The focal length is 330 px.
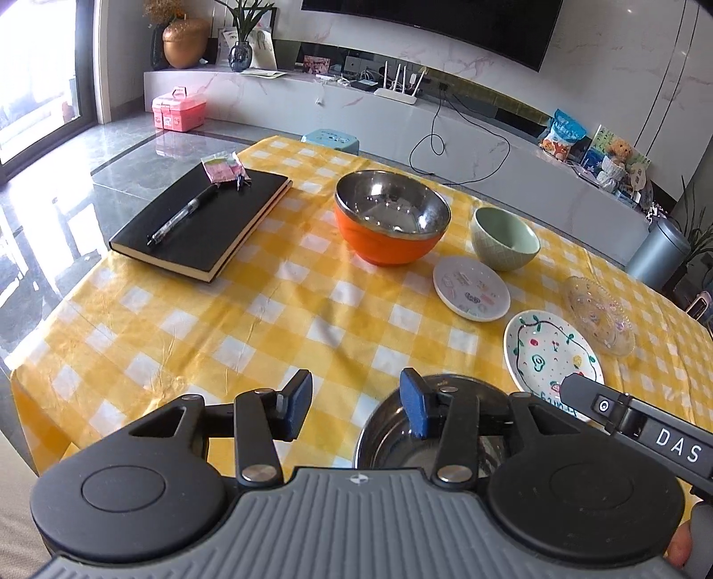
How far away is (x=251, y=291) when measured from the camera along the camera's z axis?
30.7cm

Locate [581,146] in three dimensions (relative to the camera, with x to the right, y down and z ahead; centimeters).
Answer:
(118.3, -79.8, 133.0)

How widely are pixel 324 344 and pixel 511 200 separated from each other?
1483 mm

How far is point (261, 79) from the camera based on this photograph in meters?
1.371

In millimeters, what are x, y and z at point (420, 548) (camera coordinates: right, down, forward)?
(10, 40, 40)

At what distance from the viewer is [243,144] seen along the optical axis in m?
1.401

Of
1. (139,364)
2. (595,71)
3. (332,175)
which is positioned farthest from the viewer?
(595,71)

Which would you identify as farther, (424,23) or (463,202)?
(424,23)

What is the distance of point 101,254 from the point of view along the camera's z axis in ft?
2.714

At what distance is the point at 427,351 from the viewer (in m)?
0.299

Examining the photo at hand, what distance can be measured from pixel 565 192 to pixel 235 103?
5.758 feet

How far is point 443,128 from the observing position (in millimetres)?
1323

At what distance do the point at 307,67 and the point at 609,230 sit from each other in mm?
1837

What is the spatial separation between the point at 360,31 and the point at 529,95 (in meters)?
0.909

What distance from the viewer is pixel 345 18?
4.099 ft

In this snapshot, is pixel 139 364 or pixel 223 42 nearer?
pixel 139 364

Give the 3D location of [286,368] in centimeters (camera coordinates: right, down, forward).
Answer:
(-5.8, 5.7, 26.1)

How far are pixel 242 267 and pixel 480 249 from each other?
0.276 m

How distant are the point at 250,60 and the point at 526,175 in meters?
1.547

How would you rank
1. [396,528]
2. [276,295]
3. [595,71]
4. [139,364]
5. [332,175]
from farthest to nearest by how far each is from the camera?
[595,71]
[332,175]
[276,295]
[139,364]
[396,528]

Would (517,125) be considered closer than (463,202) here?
No

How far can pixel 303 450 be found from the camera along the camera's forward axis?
0.218 metres

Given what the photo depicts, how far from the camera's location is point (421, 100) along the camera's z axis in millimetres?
1371
